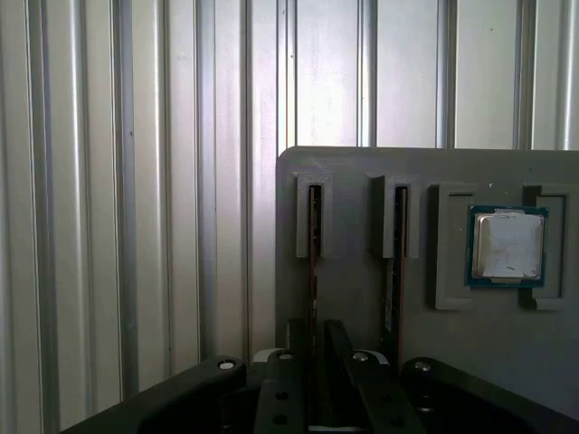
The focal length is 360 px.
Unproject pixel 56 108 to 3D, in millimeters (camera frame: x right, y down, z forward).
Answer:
(-113, -54, 172)

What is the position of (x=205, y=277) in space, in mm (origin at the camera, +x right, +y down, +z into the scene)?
(-42, 28, 177)

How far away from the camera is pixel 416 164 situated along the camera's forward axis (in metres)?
0.169

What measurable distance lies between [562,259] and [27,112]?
263 mm

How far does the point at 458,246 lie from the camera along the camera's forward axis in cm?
16.2

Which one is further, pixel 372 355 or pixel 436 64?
pixel 436 64

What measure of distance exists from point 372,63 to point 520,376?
171 millimetres

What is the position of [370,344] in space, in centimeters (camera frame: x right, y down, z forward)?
(3.9, 6.0, 17.2)

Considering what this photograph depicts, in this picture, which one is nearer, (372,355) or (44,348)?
(372,355)

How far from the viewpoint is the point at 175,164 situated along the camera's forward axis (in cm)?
17.4

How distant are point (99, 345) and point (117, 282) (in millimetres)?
34

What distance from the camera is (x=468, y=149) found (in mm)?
170

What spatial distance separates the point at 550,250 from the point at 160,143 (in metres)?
0.190

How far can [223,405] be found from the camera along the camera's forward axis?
0.333 feet

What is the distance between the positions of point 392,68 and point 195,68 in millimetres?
95

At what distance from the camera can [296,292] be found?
17.2cm

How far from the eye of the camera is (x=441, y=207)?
159 millimetres

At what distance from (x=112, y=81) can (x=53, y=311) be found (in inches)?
4.60

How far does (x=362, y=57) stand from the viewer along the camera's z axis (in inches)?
6.81

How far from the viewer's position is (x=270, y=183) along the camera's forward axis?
17.4 cm
